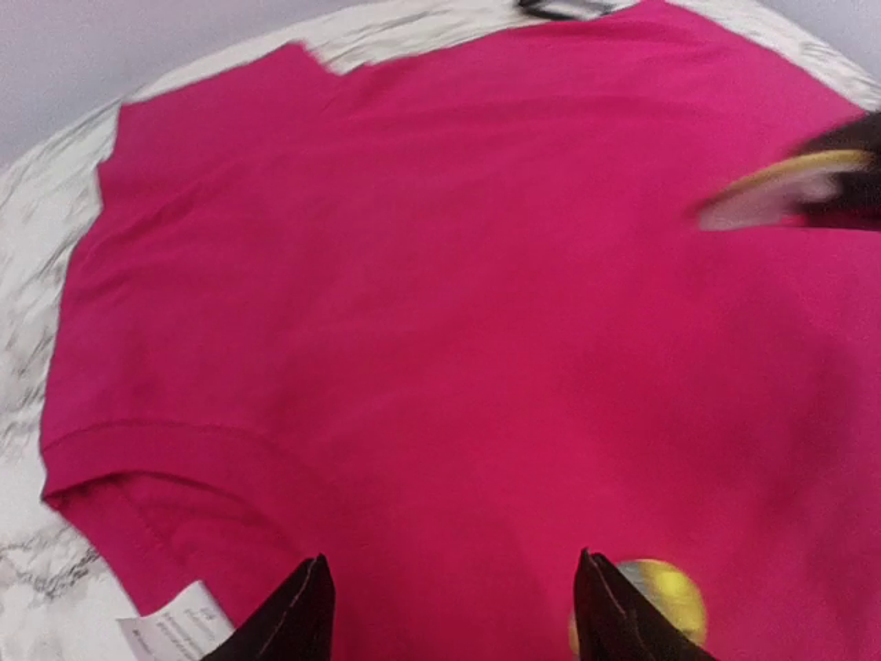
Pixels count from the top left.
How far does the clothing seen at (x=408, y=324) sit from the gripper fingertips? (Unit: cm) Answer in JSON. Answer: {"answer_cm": 10.4}
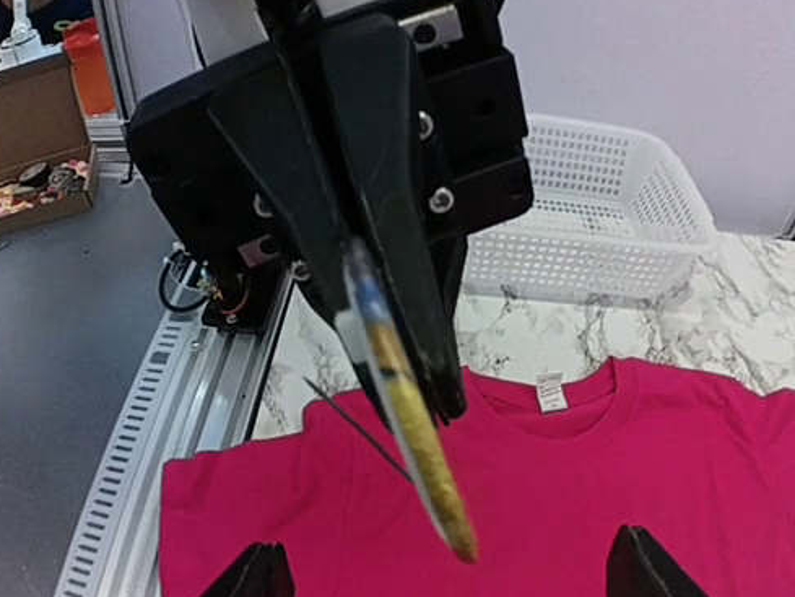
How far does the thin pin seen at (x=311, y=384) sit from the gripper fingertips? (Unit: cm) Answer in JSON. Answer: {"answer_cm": 41.7}
